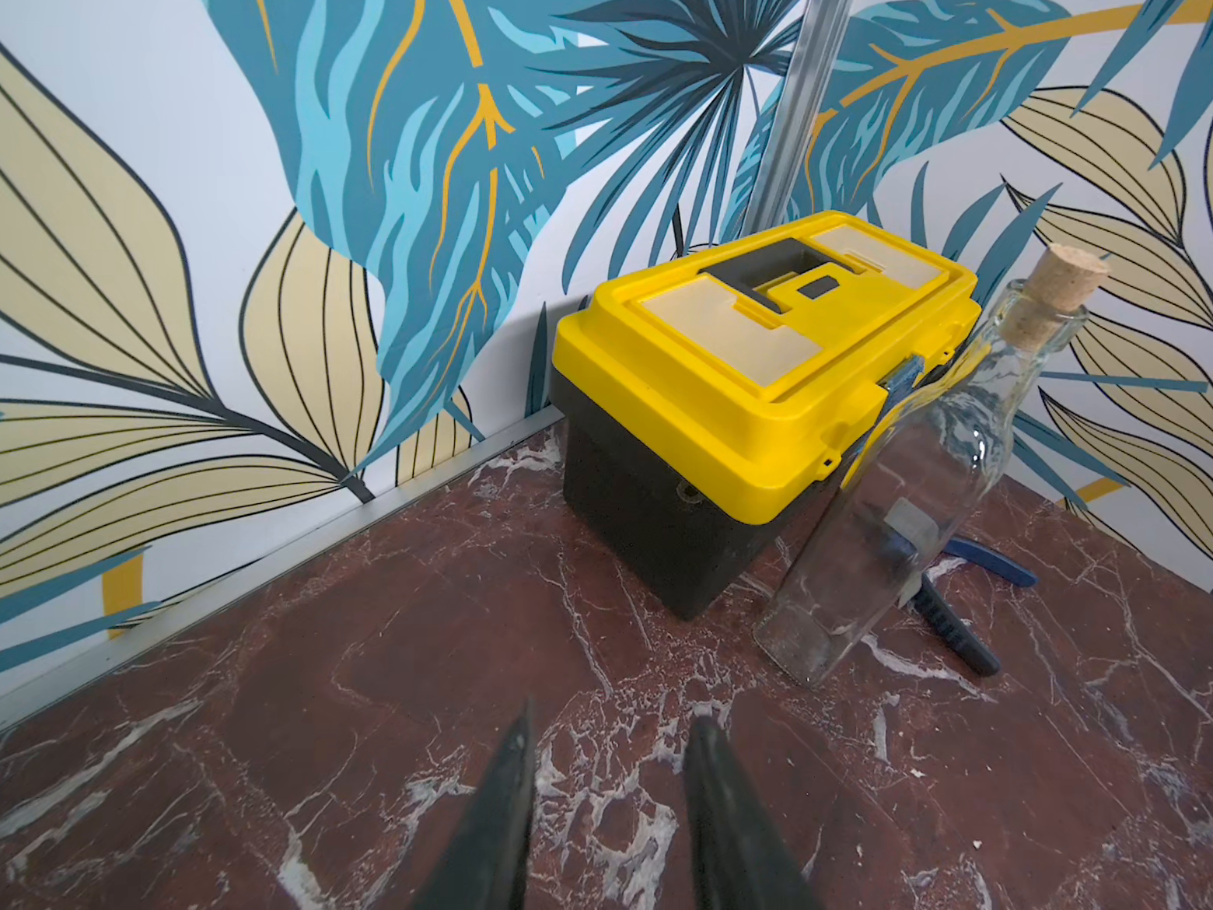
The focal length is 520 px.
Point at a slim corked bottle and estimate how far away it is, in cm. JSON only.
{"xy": [926, 470], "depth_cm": 24.7}
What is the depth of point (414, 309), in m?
0.378
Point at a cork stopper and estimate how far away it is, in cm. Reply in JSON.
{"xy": [1066, 276], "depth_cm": 19.8}
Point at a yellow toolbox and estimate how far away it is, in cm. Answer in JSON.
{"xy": [724, 360], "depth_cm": 29.1}
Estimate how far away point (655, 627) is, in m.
0.371
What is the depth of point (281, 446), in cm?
35.1
